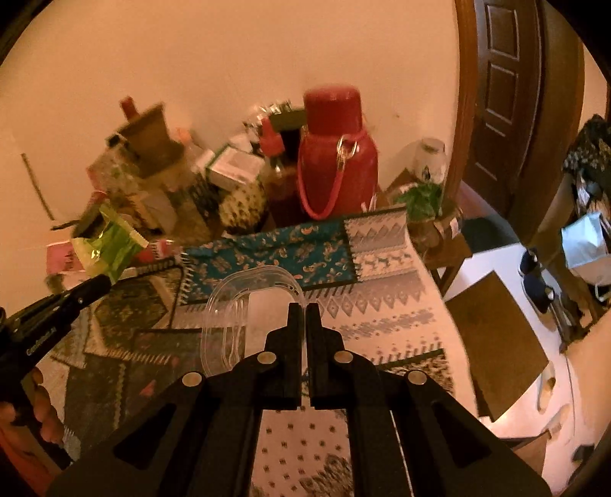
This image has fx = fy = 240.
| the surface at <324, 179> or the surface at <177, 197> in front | The surface at <324, 179>. |
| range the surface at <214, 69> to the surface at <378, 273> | 54.4 cm. |
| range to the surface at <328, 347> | 8.8 cm. |
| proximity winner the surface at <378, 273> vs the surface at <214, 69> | The surface at <378, 273>. |
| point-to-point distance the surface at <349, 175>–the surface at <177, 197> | 26.4 cm. |
